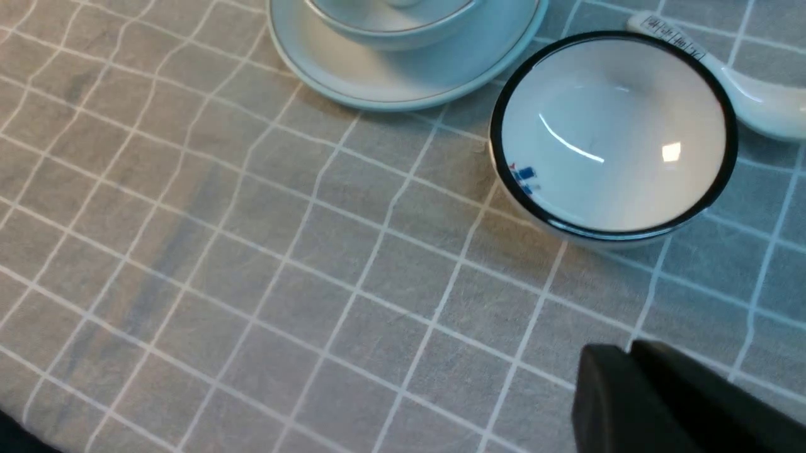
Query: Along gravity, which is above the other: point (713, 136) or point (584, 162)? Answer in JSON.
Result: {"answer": "point (713, 136)"}
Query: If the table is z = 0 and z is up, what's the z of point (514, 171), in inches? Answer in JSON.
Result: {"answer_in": 2}
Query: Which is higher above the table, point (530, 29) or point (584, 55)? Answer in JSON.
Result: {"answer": "point (584, 55)"}
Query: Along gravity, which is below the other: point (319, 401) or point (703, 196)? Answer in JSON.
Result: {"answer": "point (319, 401)"}
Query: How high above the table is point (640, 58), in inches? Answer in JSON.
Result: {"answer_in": 2}
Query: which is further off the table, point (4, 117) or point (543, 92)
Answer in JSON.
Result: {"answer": "point (543, 92)"}
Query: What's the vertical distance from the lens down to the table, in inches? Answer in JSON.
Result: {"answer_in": 12}
